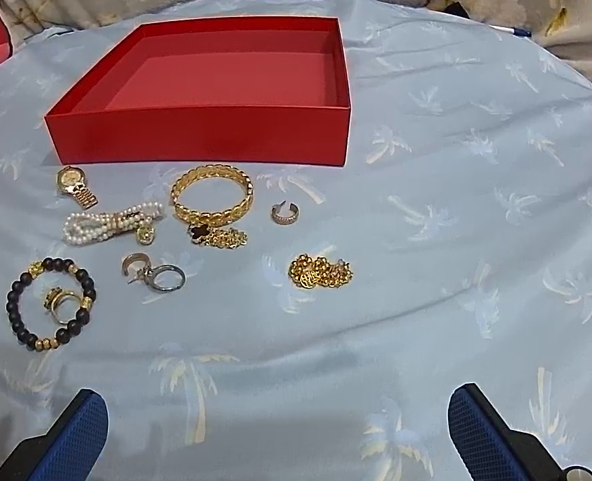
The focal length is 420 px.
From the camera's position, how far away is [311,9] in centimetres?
52.7

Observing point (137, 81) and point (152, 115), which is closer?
point (152, 115)

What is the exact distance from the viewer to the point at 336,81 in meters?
0.413

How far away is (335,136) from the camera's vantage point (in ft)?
0.973

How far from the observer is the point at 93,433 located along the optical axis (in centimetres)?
9.2

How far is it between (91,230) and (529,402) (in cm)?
27.9

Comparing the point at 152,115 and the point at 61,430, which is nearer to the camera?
the point at 61,430

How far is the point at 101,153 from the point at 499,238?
30.6 centimetres

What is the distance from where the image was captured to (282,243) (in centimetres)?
25.5

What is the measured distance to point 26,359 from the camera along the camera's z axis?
188mm

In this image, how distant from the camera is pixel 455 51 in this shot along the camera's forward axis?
466 mm

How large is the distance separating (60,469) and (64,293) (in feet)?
0.560

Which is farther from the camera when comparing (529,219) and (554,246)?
(529,219)

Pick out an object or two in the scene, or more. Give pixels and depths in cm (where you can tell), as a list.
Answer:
- gold chain (320,271)
- black bead bracelet (51,312)
- empty red box (203,140): 30.2 cm

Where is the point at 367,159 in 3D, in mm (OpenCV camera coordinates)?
(56, -63, 322)

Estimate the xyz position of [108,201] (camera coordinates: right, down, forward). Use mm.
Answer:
(-134, -30, 282)

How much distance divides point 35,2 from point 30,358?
2.238 feet

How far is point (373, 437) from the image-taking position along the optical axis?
0.169 metres
